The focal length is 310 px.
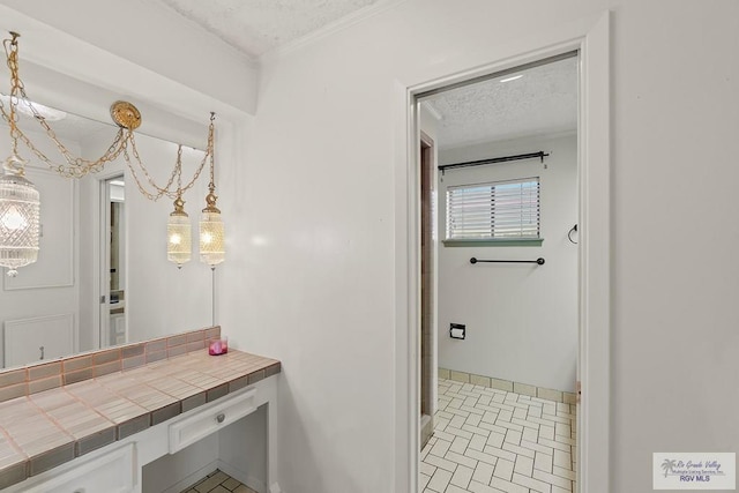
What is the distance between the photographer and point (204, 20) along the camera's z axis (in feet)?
4.57

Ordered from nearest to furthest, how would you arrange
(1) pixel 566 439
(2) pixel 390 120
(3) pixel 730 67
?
(3) pixel 730 67, (2) pixel 390 120, (1) pixel 566 439

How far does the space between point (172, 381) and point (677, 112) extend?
203 centimetres

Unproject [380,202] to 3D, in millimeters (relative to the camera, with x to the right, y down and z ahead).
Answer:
(47, -186, 1332)

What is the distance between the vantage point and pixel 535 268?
267 cm

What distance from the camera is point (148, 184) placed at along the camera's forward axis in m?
1.65

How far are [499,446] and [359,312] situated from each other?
1523 mm

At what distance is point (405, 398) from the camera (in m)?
1.26

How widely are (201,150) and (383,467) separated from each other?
1.89m

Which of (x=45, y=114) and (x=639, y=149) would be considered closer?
(x=639, y=149)

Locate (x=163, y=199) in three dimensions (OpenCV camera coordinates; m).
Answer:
(-1.13, -0.26, 1.72)

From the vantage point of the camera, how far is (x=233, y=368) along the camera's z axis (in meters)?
1.53

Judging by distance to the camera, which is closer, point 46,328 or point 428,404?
point 46,328

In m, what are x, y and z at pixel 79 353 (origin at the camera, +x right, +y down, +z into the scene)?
(-1.28, 0.47, 1.38)

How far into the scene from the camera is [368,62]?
1.36 meters

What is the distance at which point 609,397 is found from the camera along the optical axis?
3.07 ft

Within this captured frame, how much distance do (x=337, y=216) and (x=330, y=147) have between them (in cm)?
33

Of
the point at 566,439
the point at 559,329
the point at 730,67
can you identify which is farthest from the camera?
the point at 559,329

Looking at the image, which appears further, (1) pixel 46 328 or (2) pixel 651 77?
(1) pixel 46 328

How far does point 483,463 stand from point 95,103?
9.14 ft

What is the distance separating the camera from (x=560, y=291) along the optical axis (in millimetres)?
2570

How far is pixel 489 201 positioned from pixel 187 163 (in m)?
2.41

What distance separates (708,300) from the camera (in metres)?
0.84
